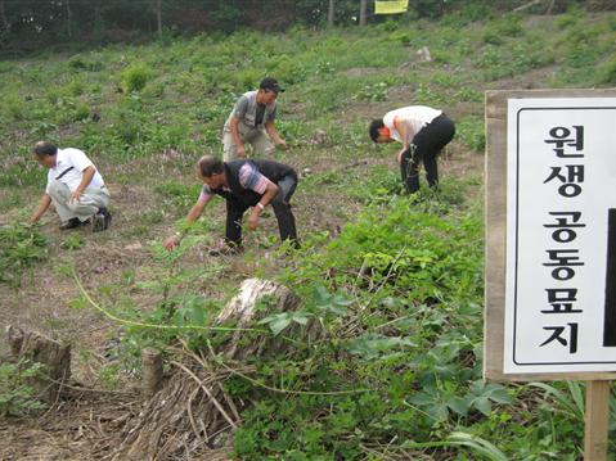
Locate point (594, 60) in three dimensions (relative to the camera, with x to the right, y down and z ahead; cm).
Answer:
(568, -336, 1567)

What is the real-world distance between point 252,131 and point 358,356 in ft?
18.8

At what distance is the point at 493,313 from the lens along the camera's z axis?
238 cm

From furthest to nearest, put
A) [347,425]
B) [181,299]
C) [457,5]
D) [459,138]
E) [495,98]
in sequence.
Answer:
[457,5] > [459,138] > [181,299] > [347,425] > [495,98]

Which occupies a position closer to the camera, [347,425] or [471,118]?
[347,425]

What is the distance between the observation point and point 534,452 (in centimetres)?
268

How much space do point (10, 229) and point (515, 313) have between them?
21.1ft

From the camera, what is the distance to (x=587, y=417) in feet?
8.02

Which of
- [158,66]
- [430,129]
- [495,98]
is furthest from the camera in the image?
[158,66]

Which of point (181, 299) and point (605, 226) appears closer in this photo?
point (605, 226)

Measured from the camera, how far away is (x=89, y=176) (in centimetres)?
807

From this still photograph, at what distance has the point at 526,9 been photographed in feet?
82.0

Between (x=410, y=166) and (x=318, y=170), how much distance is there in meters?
3.03

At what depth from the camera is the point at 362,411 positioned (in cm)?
307

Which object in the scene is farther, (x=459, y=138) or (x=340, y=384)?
(x=459, y=138)

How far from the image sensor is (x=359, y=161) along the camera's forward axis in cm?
1053

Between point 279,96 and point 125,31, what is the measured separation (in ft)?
58.9

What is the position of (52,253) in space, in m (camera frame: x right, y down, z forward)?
(-2.41, 0.22, 7.44)

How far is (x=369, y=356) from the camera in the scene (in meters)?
3.21

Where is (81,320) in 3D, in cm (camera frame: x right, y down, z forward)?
(-161, 64, 562)

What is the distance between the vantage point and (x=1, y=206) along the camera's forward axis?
9210mm

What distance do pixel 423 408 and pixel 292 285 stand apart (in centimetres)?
91

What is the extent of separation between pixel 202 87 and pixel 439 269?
13123 millimetres
